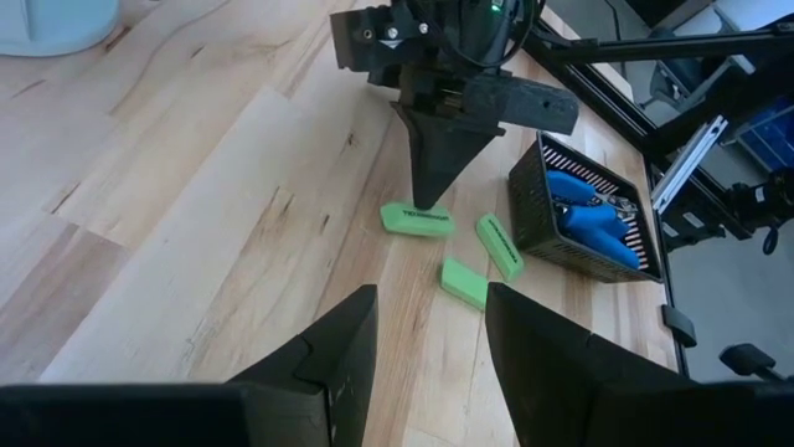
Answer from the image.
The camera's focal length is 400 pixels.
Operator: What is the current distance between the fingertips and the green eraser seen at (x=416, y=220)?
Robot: Approximately 0.195 metres.
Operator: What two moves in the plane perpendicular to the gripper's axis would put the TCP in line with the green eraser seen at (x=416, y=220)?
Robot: Right by 0.002 metres and down by 0.043 metres.
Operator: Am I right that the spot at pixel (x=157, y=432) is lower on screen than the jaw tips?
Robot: Yes.
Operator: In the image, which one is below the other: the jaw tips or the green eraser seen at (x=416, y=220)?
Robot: The jaw tips.
